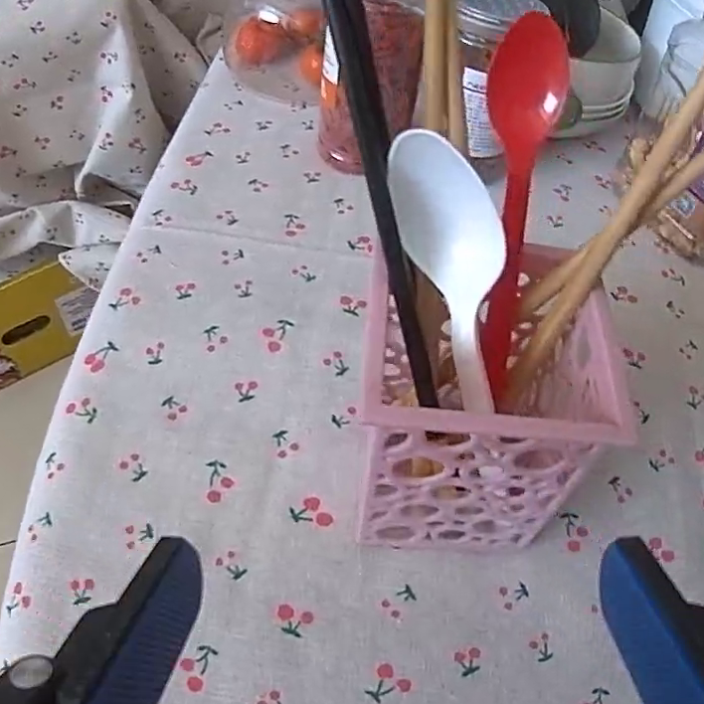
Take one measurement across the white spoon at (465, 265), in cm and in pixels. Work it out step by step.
Actual span ≈ 2.4 cm
Opposite edges: (430, 279), (505, 250)
Span in the image = √((505 − 430)² + (279 − 250)²) = 80 px
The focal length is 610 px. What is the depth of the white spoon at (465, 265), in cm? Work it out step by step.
Distance = focal length × actual span / span in the image = 610 × 2.4 / 80 = 18.3 cm
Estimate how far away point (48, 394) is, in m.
0.592
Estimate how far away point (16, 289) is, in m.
0.507
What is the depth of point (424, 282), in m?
0.189
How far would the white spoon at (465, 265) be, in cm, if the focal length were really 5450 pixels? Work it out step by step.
Distance = focal length × actual span / span in the image = 5450 × 2.4 / 80 = 163.5 cm
